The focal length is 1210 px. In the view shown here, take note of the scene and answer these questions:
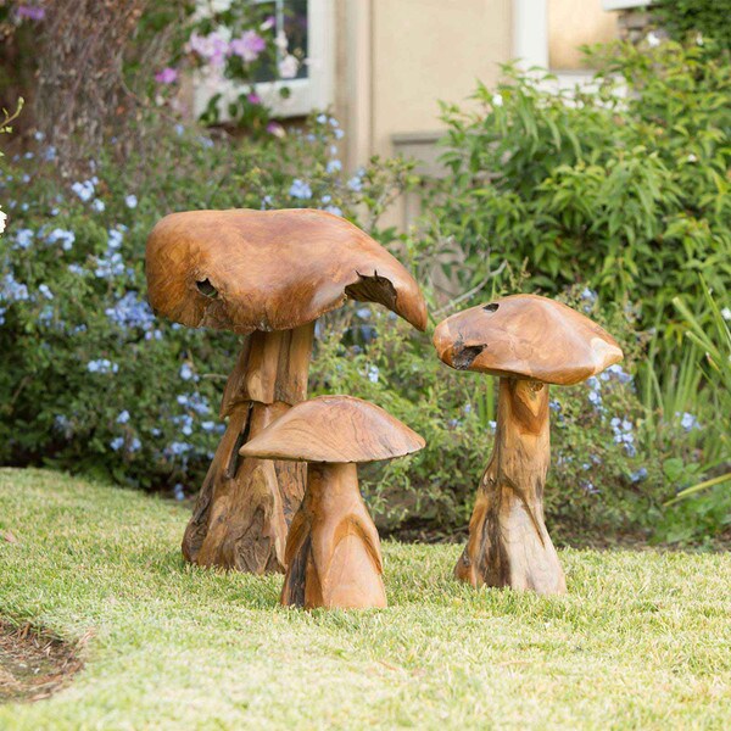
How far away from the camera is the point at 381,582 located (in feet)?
12.4

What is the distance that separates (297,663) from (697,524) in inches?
112

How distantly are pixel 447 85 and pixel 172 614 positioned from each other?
6750 mm

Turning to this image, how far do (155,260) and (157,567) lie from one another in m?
1.08

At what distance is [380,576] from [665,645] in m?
0.90

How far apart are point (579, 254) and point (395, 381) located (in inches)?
65.1

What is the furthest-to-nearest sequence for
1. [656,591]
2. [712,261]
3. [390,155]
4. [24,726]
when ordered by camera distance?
[390,155] > [712,261] > [656,591] > [24,726]

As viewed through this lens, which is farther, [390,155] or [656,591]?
[390,155]

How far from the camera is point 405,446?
3.63m

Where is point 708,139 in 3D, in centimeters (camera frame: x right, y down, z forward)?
(205, -135, 722)

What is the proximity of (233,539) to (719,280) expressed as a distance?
3764 mm

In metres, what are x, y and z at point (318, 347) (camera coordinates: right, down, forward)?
(-0.27, -0.10, 6.93)

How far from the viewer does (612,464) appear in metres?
5.47

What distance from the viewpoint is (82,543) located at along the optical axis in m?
4.64

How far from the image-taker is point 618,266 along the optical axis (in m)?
6.88

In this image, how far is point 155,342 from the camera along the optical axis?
6.75 m

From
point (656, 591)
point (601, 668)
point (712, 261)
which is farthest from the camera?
point (712, 261)

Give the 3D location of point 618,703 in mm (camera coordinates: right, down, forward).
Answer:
(623, 833, 2973)

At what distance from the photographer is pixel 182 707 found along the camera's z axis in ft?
8.96

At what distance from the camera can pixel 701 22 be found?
8.29 m

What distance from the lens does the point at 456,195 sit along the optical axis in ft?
25.6

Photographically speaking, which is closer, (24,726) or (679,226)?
(24,726)

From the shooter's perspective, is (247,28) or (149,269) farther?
(247,28)
